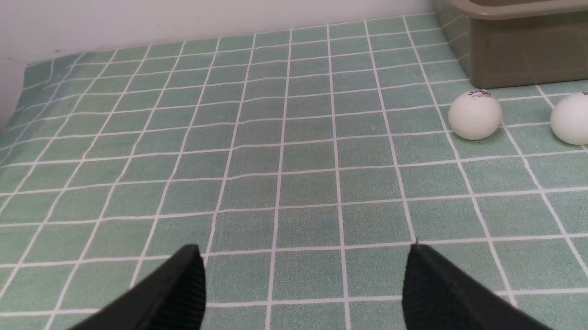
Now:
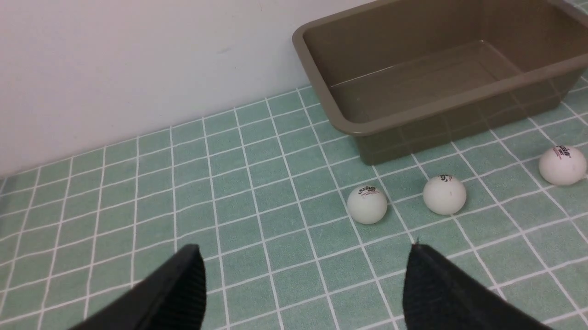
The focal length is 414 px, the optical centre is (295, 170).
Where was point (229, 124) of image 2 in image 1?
[318, 37]
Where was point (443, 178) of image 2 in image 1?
[587, 93]
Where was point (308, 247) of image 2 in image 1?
[387, 152]
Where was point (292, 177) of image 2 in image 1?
[381, 88]
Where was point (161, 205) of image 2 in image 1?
[229, 93]
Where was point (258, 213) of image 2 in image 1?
[334, 115]
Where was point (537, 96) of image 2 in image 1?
out of view
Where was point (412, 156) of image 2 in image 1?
[537, 86]
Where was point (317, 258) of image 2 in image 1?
[397, 165]
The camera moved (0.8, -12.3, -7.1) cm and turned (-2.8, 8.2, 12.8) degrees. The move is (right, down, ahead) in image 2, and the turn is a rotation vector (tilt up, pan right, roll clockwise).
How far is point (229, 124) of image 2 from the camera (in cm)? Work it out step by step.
In image 1: (318, 37)
Lens distortion: small
Without the rotation = (318, 37) rotated by (2.8, -8.2, -12.8) degrees = (226, 18)
Shift in y = 18 - 124 = -106 px
Pixels from centre = 18 - 170 = -152 px
Depth = (focal length * move down - pixels from centre * move ahead) / shift = (414 * (-12.3) - (-152) * (-7.1)) / (-106) = (-5092.2 - 1079.2) / (-106) = -6171.4 / (-106) = 58.2 cm
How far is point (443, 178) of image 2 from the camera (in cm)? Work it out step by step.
In image 1: (587, 93)
Lens distortion: small
Without the rotation = (587, 93) rotated by (2.8, -8.2, -12.8) degrees = (485, 27)
Shift in y = 27 - 178 = -151 px
Pixels from centre = 27 - 170 = -143 px
Depth = (focal length * move down - pixels from centre * move ahead) / shift = (414 * (-12.3) - (-143) * (-7.1)) / (-151) = (-5092.2 - 1015.3) / (-151) = -6107.5 / (-151) = 40.4 cm
